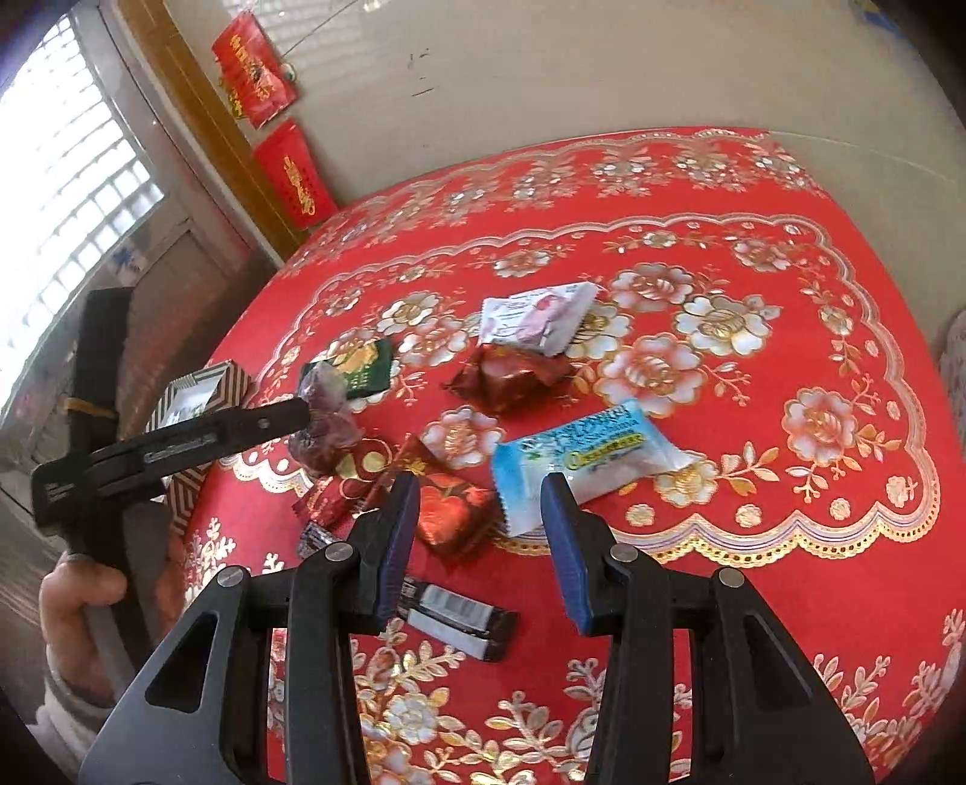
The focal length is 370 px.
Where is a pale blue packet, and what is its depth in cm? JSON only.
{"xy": [611, 448], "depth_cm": 14.7}
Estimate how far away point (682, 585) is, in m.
0.066
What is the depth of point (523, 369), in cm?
18.1
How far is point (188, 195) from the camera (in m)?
0.543
